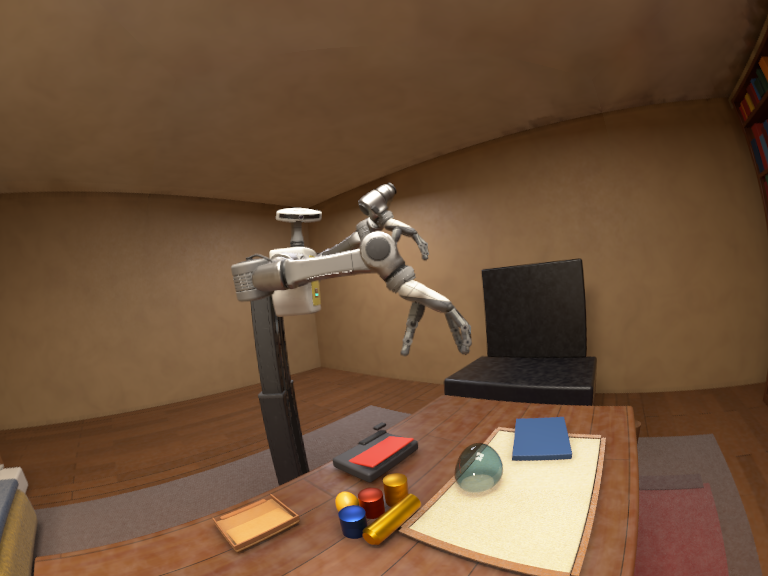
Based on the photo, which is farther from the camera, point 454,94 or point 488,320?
point 488,320

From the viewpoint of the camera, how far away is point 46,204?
6.977 ft

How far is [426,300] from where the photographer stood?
1.958ft

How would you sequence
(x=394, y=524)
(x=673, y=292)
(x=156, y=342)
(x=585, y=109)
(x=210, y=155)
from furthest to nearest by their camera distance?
1. (x=156, y=342)
2. (x=210, y=155)
3. (x=585, y=109)
4. (x=673, y=292)
5. (x=394, y=524)

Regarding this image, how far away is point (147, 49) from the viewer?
112.4 centimetres

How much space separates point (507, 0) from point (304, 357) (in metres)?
5.540

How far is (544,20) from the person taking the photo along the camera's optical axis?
50.80 inches

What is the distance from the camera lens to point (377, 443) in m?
0.920

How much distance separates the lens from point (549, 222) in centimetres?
291.9

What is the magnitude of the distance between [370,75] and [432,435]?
241.9 cm

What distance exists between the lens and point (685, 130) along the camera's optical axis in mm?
1750

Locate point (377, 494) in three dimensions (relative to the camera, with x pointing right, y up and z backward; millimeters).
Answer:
(-15, -484, -610)

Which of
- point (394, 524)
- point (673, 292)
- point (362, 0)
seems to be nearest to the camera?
point (394, 524)

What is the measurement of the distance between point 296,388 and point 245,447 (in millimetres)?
1868

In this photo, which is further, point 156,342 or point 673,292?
point 156,342

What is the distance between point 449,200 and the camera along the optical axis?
3.692 metres

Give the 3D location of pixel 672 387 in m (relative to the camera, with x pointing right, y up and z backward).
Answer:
(2.951, -1.018, -2.046)

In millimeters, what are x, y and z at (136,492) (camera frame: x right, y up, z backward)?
(-1809, -1495, -1371)

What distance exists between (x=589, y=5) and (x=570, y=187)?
1955 mm

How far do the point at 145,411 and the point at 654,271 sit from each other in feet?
20.179

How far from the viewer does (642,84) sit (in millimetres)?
1685

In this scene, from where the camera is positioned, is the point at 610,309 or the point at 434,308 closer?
the point at 434,308

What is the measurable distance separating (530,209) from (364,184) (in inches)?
101.39
